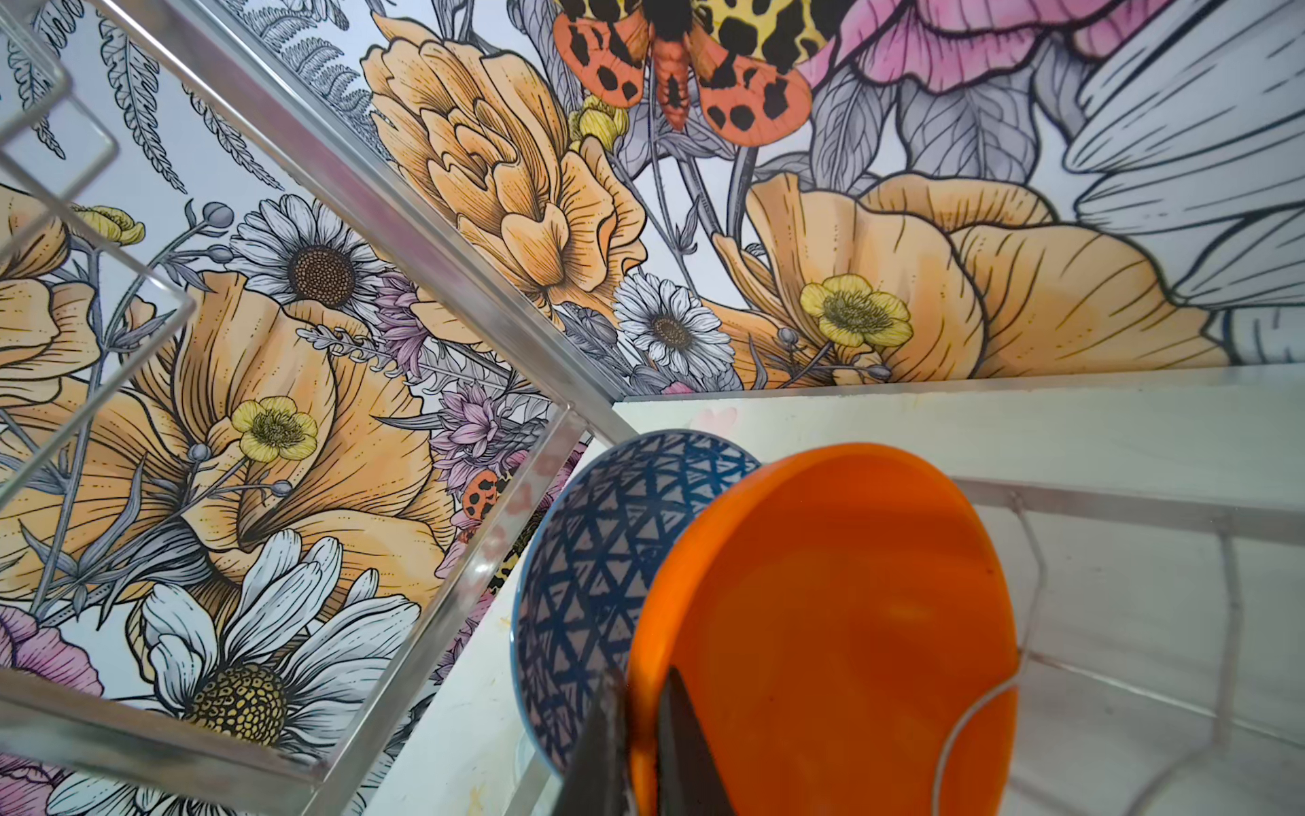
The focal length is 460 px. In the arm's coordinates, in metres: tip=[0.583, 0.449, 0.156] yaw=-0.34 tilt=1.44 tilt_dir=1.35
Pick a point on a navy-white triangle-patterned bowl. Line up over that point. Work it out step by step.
Navy-white triangle-patterned bowl: pixel (586, 565)
Going straight down, the gripper lands at: (743, 755)
Gap right in the image ~ -0.021 m
Gap up in the image ~ 0.042 m
Image right, in the arm's axes = (cos(yaw), sin(yaw)) = (cos(-0.34), sin(-0.34)) = (0.943, -0.333)
Image up, in the arm's axes = (-sin(yaw), cos(yaw)) = (0.333, 0.943)
Move = gap right * image right + gap up * image up = -0.021 * (0.943, -0.333) + 0.042 * (0.333, 0.943) = (-0.006, 0.047) m
New position = tip + move = (0.583, 0.449) + (-0.006, 0.047) = (0.577, 0.496) m
Length of the move = sqrt((-0.006)**2 + 0.047**2) = 0.047 m
Already lined up (within 0.02 m)? 0.047 >= 0.02, so no
